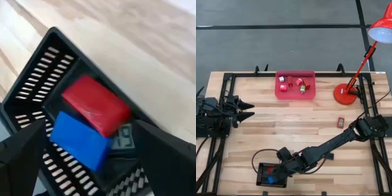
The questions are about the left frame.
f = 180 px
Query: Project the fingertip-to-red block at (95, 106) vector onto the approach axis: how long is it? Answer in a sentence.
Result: The forward distance from the fingertips along the gripper's axis to the red block at (95, 106) is 6.1 cm.
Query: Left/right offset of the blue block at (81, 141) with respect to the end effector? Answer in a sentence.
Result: Laterally, the blue block at (81, 141) lies away from the gripper tips by 0.2 cm to the left.
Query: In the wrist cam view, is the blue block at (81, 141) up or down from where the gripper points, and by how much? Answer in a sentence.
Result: Looking through the wrist camera, the vertical separation between the gripper's forward line and the blue block at (81, 141) is 5.1 cm down.
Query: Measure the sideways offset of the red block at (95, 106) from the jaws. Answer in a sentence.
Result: Measured left/right from the fingertips, the red block at (95, 106) sits 1.1 cm to the right.
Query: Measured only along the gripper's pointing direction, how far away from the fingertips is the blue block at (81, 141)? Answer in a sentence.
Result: The blue block at (81, 141) lies ahead of the gripper tips, along the gripper axis, by 5.9 cm.
